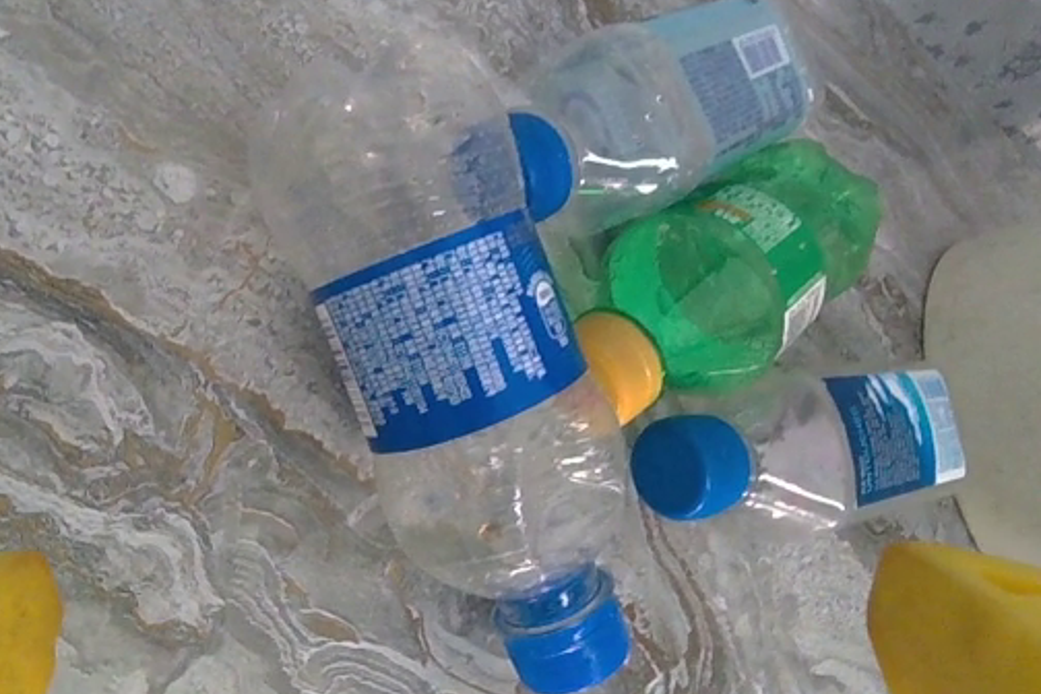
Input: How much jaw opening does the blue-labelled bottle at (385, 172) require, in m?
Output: Roughly 0.053 m.
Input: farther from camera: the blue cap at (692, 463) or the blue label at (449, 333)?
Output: The blue cap.
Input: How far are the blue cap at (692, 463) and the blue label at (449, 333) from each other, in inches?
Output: Roughly 3.9 in.
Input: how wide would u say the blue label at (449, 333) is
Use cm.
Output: Roughly 5.3 cm.
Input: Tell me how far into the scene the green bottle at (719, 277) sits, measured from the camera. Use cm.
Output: Roughly 23.5 cm.
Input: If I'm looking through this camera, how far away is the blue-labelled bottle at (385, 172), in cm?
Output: Roughly 17.3 cm.
